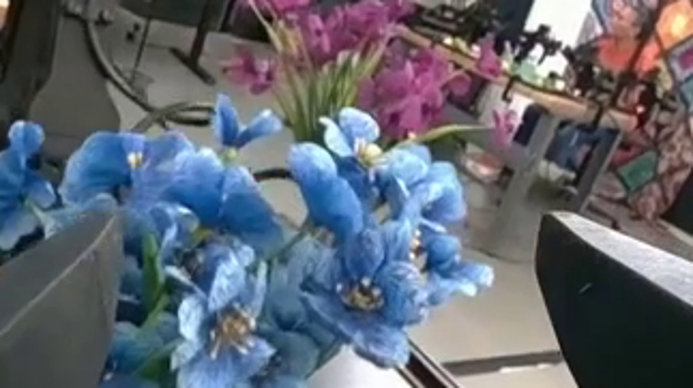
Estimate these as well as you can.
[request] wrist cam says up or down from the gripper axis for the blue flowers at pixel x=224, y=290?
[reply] down
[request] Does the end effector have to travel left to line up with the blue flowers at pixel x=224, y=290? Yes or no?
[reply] Yes
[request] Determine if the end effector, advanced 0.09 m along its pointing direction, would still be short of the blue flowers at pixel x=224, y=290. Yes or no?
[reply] No
